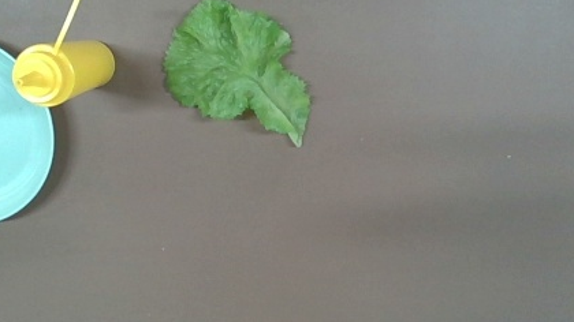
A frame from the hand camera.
[request] Before the grasp: does the leaf fit within a 300 mm grip aperture? Return a boolean.
[reply] True
